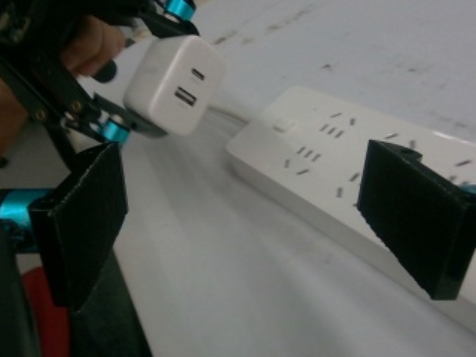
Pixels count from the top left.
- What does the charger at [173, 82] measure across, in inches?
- around 1.8 inches
